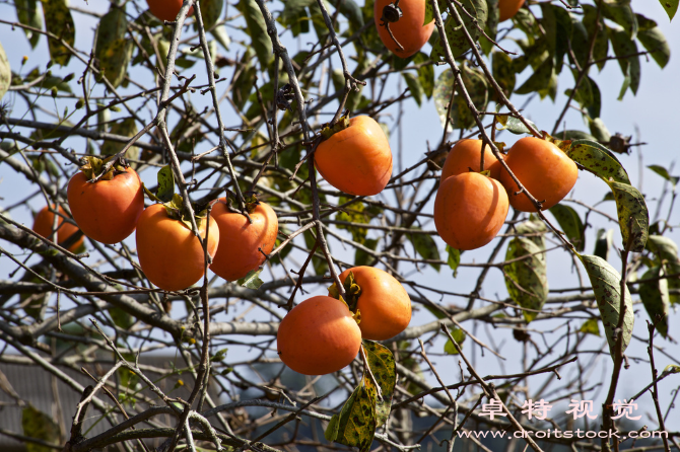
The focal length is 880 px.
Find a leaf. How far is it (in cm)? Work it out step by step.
Location: (610, 299)
Edges: (595, 255), (625, 349)
Size in pixels = sqrt((625 - 595)^2 + (349 - 255)^2) = 99 px
Physical size ≈ 8.8 cm
Depth = focal length * physical size / size in pixels = 880 * 8.8 / 99 = 78.2 cm
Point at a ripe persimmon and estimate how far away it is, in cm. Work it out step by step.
Location: (319, 336)
Edges: (278, 353), (355, 321)
Size in pixels = sqrt((355 - 278)^2 + (353 - 321)^2) = 83 px
Physical size ≈ 6.8 cm
Depth = focal length * physical size / size in pixels = 880 * 6.8 / 83 = 72.1 cm
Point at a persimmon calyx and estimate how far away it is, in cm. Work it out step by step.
Location: (98, 166)
Edges: (80, 166), (126, 167)
Size in pixels = sqrt((126 - 80)^2 + (167 - 166)^2) = 46 px
Physical size ≈ 4.0 cm
Depth = focal length * physical size / size in pixels = 880 * 4.0 / 46 = 76.5 cm
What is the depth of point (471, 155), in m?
0.83
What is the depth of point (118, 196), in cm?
74.9
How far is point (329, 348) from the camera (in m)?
0.71
